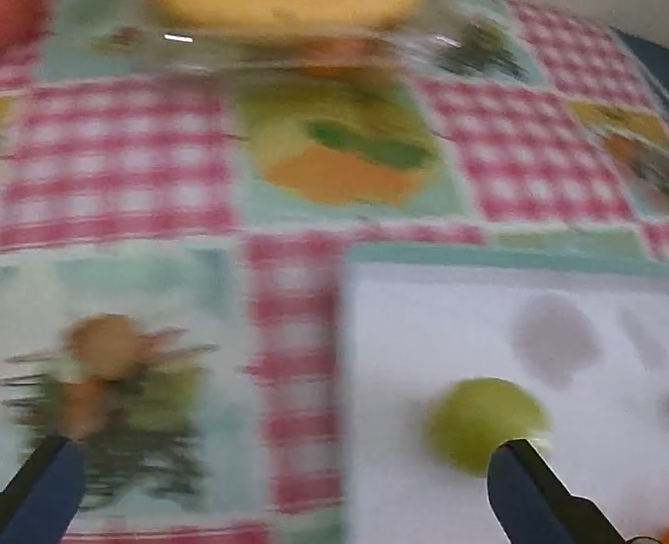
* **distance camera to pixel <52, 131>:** 24.4 centimeters
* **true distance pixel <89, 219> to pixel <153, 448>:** 11.2 centimeters
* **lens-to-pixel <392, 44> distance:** 25.6 centimeters
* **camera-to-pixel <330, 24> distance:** 24.4 centimeters
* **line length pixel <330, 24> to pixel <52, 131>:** 16.1 centimeters
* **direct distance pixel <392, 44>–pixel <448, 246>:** 11.8 centimeters
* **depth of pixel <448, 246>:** 21.7 centimeters
